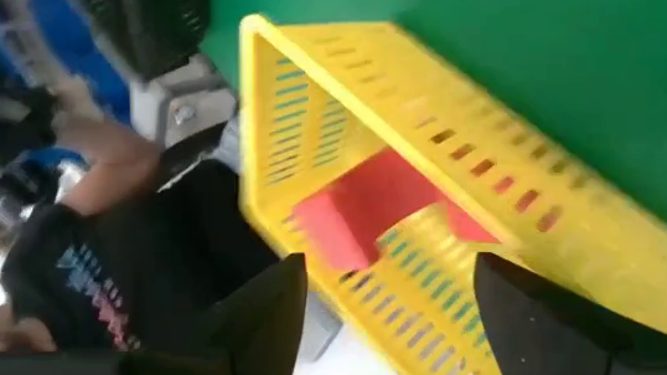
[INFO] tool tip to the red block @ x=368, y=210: 0.044 m
